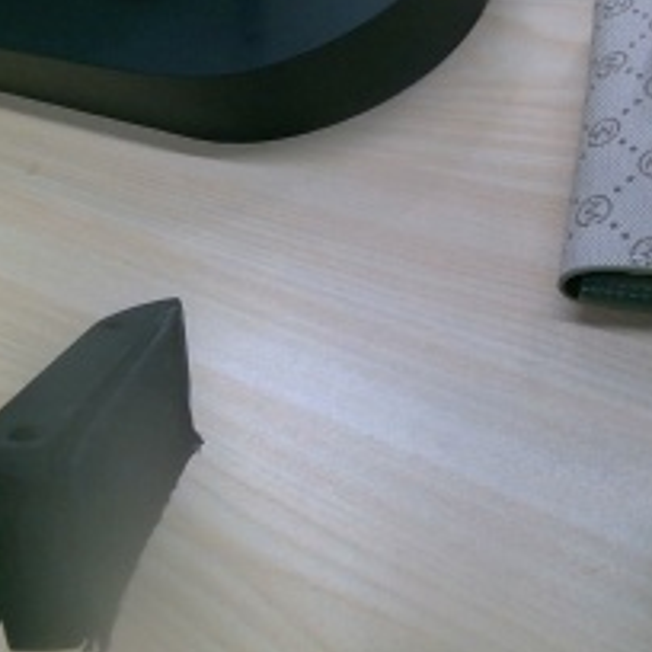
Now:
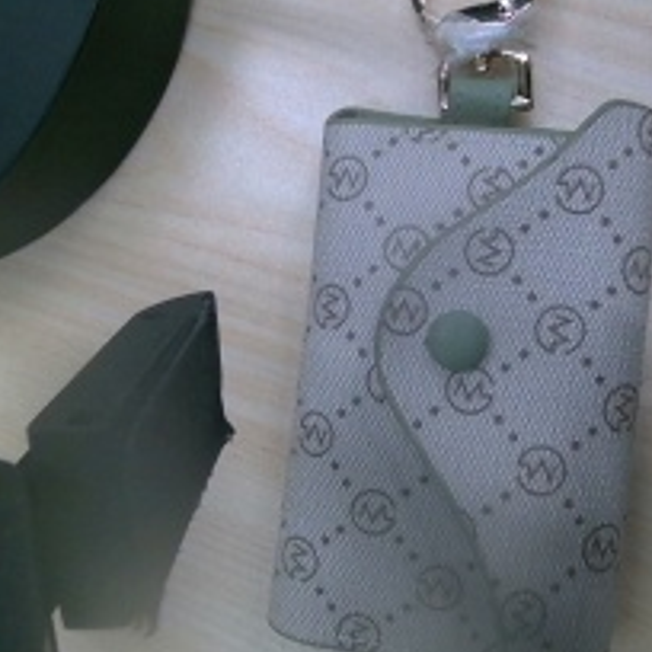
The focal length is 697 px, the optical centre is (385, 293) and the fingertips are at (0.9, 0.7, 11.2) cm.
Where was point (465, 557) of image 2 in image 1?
out of view
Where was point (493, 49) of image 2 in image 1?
out of view
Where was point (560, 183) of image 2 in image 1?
out of view
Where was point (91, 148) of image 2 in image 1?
[433, 33]
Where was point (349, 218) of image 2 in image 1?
[623, 20]
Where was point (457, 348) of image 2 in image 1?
out of view
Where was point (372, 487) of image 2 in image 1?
out of view
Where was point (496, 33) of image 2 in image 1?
out of view
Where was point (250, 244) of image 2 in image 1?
[532, 95]
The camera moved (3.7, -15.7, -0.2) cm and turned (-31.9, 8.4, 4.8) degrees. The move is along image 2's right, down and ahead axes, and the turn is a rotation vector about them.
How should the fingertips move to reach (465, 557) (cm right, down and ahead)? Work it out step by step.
In image 1: out of view, so can't triangulate
Depth by eye ≈ 12.5 cm
Right of the camera = (x - centre x) * depth / focal length = (465 - 385) * 12.5 / 697 = 1.4 cm
Down from the camera = (y - centre y) * depth / focal length = (557 - 293) * 12.5 / 697 = 4.7 cm
Offset = (right, down, depth) - fingertips = (1.4, 4.7, 12.5) - (0.9, 0.7, 11.2) = (0.5, 4.0, 1.3) cm
Is that point where the fingertips would close? no
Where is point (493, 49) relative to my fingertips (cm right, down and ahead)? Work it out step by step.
In image 1: out of view, so can't triangulate
Depth by eye ≈ 13.7 cm
Right of the camera = (x - centre x) * depth / focal length = (493 - 385) * 13.7 / 697 = 2.1 cm
Down from the camera = (y - centre y) * depth / focal length = (49 - 293) * 13.7 / 697 = -4.8 cm
Offset = (right, down, depth) - fingertips = (2.1, -4.8, 13.7) - (0.9, 0.7, 11.2) = (1.2, -5.5, 2.5) cm
Is that point where the fingertips would close? no
